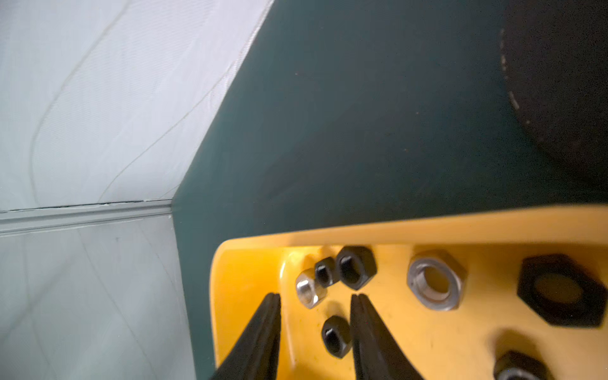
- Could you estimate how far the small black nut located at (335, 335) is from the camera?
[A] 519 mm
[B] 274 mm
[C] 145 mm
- C
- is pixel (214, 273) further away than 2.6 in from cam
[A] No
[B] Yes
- B
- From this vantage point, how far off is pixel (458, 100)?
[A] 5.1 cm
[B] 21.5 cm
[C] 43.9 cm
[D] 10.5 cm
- D
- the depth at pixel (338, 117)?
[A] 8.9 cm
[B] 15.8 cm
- B
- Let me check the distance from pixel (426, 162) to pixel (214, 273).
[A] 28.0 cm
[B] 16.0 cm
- B
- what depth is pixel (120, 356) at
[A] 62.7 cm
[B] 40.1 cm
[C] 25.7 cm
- B
